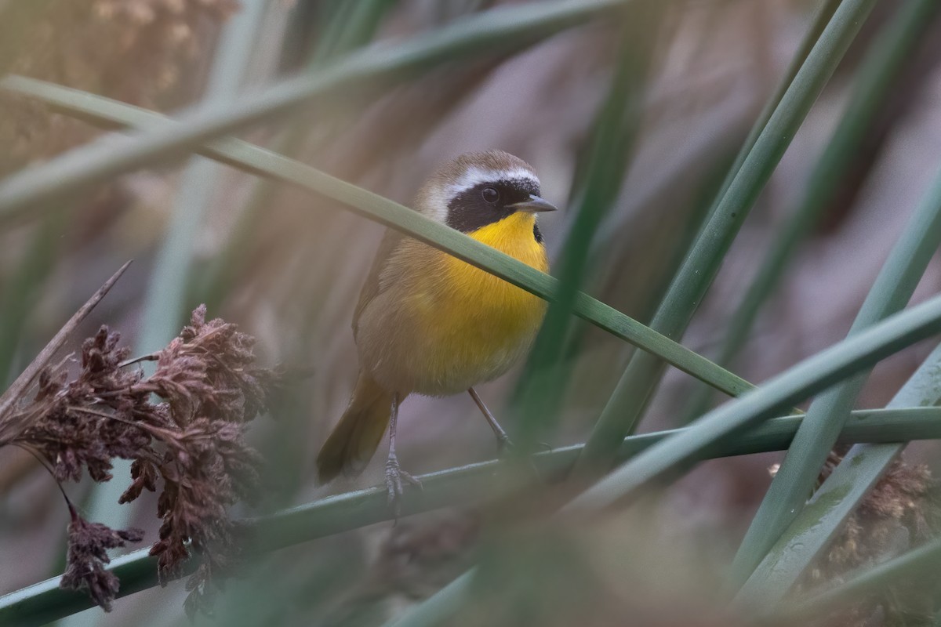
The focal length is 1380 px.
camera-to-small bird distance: 0.371 m
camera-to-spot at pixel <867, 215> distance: 0.480 m
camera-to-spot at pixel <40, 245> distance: 0.316 m
